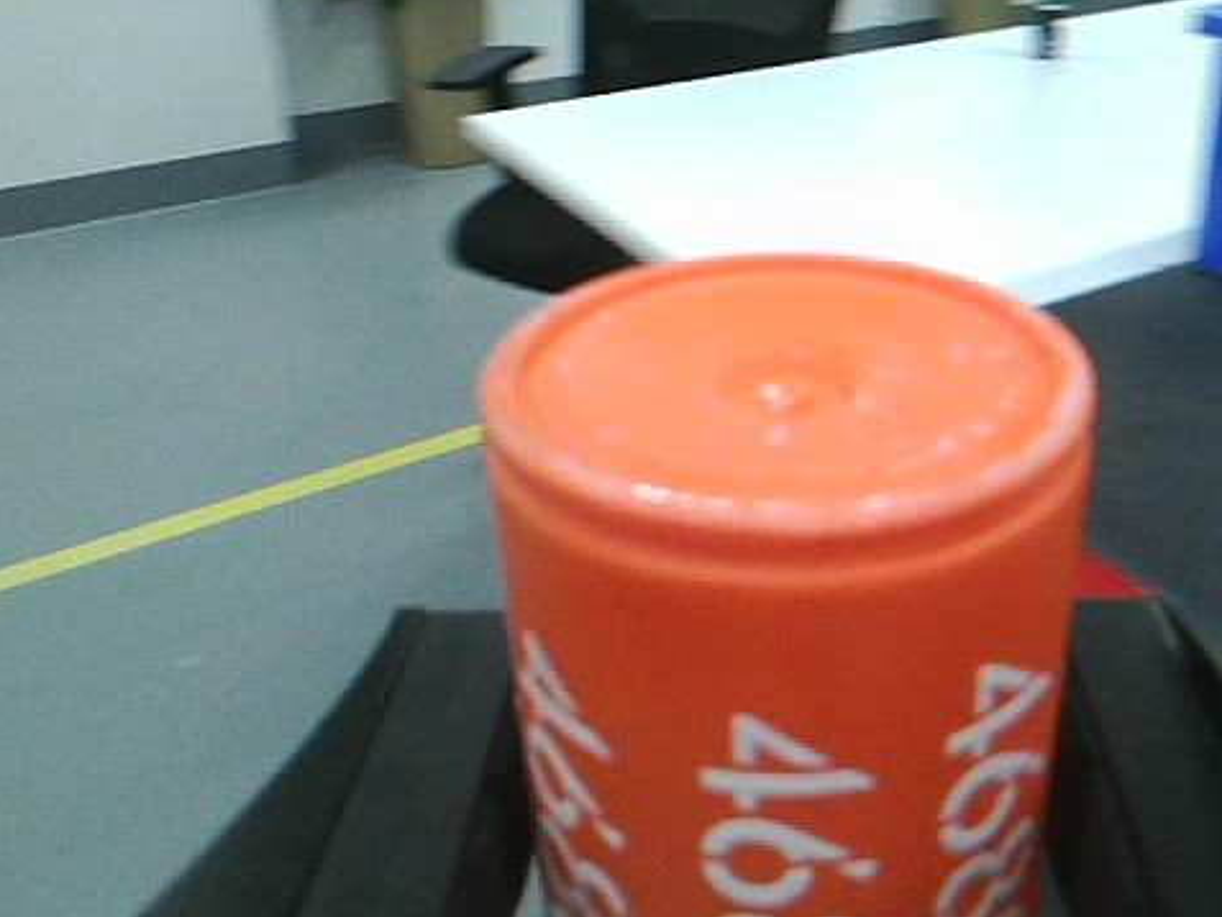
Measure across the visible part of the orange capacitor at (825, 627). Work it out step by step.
Real span ≈ 4.0 cm
Edge pixels: (508, 627), (1069, 627)
Span in the image = 1069 - 508 = 561 px
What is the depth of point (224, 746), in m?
1.522
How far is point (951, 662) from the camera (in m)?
0.082
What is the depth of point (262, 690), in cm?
160.8
